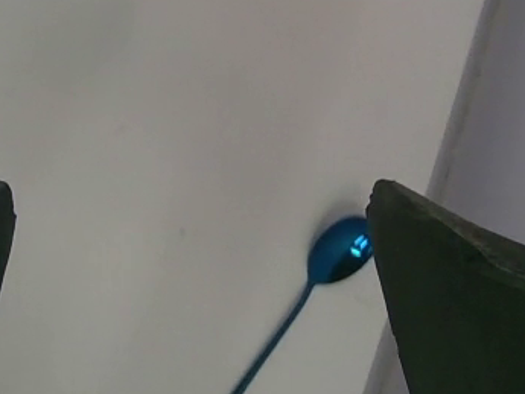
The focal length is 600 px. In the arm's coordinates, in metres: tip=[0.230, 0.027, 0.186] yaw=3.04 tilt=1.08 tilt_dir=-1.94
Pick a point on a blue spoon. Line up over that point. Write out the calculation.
Blue spoon: pixel (332, 253)
Spot straight below the gripper: (31, 194)
Offset right in the picture ≈ 0.194 m
Offset up in the picture ≈ -0.039 m
Picture right, in the arm's axes = (cos(yaw), sin(yaw)) = (cos(3.04), sin(3.04)) = (-0.995, 0.101)
Picture up, in the arm's axes = (-sin(yaw), cos(yaw)) = (-0.101, -0.995)
Move = offset right × picture right + offset up × picture up = 0.194 × (-0.995, 0.101) + (-0.039) × (-0.101, -0.995) = (-0.189, 0.058) m
Goal = tip + move = (0.230, 0.027) + (-0.189, 0.058) = (0.041, 0.085) m
Length of the move = √((-0.189)² + 0.058²) = 0.198 m
Lined up before moving (within 0.02 m)? 0.198 ≥ 0.02, so no
